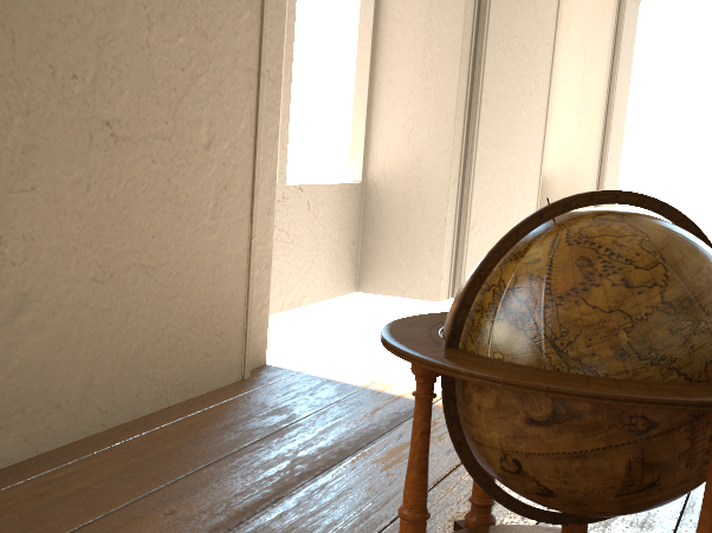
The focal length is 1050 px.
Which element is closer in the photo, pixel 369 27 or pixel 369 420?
pixel 369 420

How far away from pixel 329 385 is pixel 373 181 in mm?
4533

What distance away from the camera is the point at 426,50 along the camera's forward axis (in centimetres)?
1058

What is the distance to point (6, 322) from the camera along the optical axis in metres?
4.52

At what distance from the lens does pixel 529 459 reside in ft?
9.41

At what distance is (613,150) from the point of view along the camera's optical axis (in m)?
18.7

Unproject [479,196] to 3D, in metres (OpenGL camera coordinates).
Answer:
(1.30, 0.73, -11.31)

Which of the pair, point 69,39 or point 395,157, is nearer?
point 69,39

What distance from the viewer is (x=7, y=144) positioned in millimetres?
4435

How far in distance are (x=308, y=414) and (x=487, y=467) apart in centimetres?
295

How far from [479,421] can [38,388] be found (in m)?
2.58

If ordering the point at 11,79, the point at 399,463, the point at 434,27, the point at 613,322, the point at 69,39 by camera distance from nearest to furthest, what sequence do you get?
1. the point at 613,322
2. the point at 11,79
3. the point at 69,39
4. the point at 399,463
5. the point at 434,27

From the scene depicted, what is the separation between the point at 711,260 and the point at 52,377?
3.12m

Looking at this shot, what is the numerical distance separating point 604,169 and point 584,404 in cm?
1598

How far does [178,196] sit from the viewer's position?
5.74 m

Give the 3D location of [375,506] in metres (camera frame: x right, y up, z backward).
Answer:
(0.09, -1.04, -4.48)

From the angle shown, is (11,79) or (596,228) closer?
(596,228)

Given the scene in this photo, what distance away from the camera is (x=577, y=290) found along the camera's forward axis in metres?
2.80

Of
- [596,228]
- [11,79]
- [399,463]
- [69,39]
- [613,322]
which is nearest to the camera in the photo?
[613,322]

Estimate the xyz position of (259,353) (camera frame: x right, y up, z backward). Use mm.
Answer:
(-654, -594, -7074)

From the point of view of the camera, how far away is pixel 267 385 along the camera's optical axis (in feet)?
21.5

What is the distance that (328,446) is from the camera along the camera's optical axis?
17.5ft

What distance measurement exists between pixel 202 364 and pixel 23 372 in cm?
165
